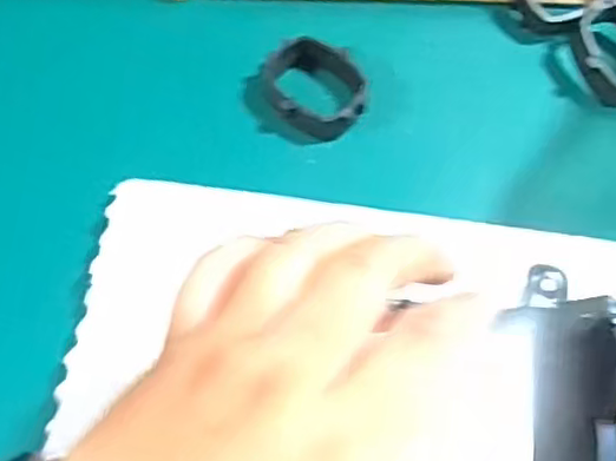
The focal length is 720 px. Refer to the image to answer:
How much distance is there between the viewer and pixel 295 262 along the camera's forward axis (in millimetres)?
197

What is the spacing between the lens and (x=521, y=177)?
328 mm

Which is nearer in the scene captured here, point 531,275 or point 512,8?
point 531,275

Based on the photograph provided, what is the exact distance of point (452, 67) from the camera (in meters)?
0.36

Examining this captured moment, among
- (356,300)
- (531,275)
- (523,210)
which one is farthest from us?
(523,210)

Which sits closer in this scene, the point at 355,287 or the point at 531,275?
the point at 355,287

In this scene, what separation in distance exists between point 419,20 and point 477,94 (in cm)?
5.0

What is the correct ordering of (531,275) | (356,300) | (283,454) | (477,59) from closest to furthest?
(283,454)
(356,300)
(531,275)
(477,59)

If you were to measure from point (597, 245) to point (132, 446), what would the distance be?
189 millimetres

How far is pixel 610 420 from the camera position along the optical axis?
0.773 ft

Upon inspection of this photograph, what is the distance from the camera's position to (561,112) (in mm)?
343

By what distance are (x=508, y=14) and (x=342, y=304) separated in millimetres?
233

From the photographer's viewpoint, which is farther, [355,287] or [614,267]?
[614,267]

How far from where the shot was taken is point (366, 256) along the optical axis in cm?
20.0

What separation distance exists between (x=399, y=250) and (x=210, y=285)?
5.4 centimetres

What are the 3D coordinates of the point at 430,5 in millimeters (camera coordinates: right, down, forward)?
(62, -114, 366)

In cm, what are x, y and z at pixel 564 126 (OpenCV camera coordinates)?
(12.2, -5.0, 34.1)

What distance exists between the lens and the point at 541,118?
13.42 inches

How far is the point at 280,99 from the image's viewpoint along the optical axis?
1.076 ft

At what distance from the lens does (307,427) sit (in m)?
0.17

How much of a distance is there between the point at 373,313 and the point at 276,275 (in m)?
0.03

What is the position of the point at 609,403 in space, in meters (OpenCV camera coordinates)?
(0.100, 0.058, 0.235)

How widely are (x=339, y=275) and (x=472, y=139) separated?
0.558ft
